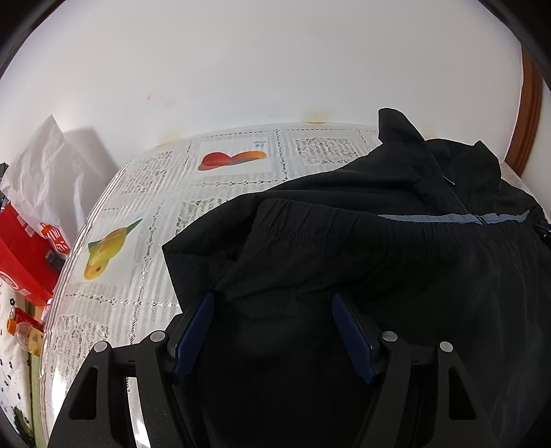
The camera is separated from the point at (255, 301) by 4.4 in.
Of the point at (208, 110) and the point at (259, 160), the one nearer the lens is the point at (259, 160).
The direct distance between the point at (104, 201) and the point at (255, 301) works out to 10.0 in.
For the point at (309, 241) versus the point at (104, 201), the deeper object is the point at (104, 201).
The point at (130, 173) and the point at (309, 241) sit about 11.2 in from each other.
